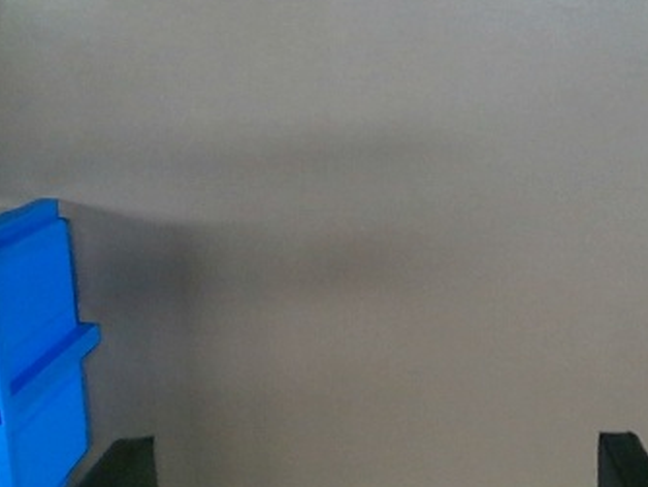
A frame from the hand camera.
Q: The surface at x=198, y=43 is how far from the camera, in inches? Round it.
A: roughly 25 in
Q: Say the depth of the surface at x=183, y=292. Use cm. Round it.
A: roughly 69 cm
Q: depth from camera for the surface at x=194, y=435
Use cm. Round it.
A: roughly 73 cm
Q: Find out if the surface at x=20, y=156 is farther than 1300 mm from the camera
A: no
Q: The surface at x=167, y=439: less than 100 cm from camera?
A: yes
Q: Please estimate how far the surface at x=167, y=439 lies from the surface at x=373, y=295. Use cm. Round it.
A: roughly 24 cm
